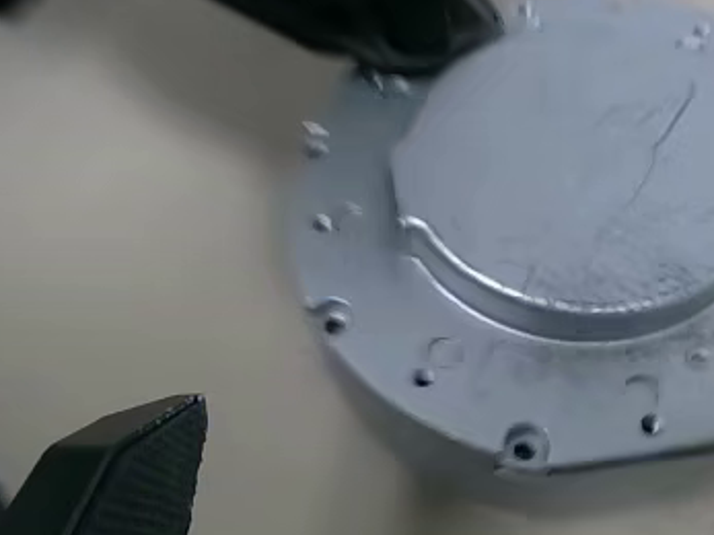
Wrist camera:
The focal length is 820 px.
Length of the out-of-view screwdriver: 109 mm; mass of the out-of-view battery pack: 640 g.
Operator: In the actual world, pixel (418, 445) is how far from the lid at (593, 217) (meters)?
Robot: 0.047 meters
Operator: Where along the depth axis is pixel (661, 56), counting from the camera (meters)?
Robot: 0.137 meters
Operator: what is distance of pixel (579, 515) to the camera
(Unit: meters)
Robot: 0.128 meters
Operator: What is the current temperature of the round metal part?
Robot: Cannot be determined from the photo.
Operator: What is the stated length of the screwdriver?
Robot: 109 mm.
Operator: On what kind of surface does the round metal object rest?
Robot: A plain, smooth beige surface.
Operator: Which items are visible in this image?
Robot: A round grey metal part with holes around its flange and black gripper fingers are visible above a beige surface.
